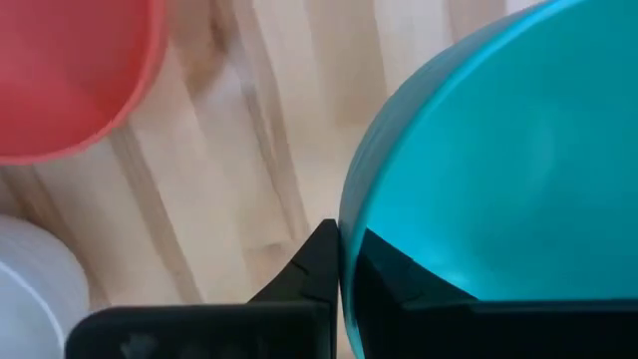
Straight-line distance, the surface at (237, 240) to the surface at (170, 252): 5.3 centimetres.
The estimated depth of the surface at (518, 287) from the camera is 14.5 centimetres.
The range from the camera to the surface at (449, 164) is 12.4 centimetres.
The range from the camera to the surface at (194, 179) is 23.8 centimetres.
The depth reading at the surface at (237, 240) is 25.5 centimetres.
